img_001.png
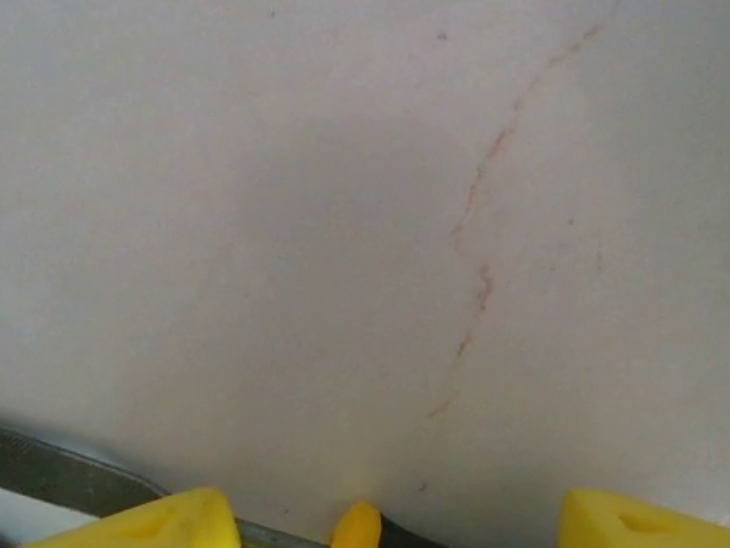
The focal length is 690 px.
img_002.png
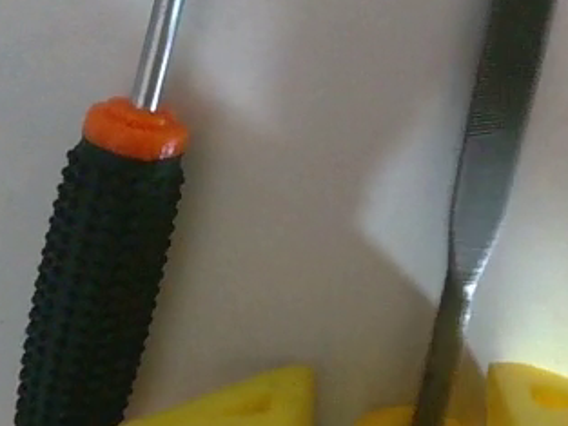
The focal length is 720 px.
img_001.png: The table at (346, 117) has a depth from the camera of 94 mm.
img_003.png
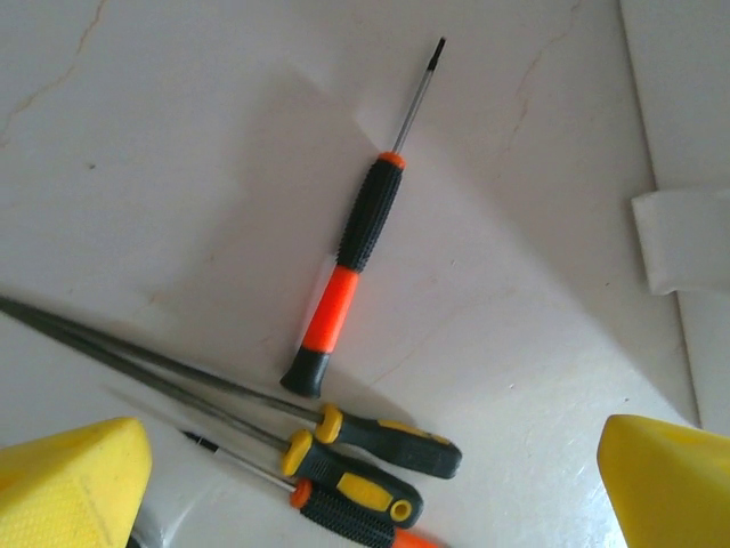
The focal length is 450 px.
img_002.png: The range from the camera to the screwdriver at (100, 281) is 83 mm.
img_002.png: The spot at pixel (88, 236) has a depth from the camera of 81 mm.
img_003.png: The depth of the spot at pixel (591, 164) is 205 mm.
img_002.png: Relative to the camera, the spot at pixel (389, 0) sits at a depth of 78 mm.
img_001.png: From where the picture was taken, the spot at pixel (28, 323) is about 95 mm away.
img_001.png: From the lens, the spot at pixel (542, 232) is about 97 mm away.
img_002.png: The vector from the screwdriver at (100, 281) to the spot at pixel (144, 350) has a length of 17 mm.
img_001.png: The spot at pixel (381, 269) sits 97 mm from the camera.
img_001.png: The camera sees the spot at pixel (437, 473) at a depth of 101 mm.
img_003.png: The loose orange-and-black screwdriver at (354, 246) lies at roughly 164 mm from the camera.
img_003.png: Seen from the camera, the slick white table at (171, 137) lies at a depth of 152 mm.
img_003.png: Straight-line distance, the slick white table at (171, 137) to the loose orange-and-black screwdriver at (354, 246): 73 mm.
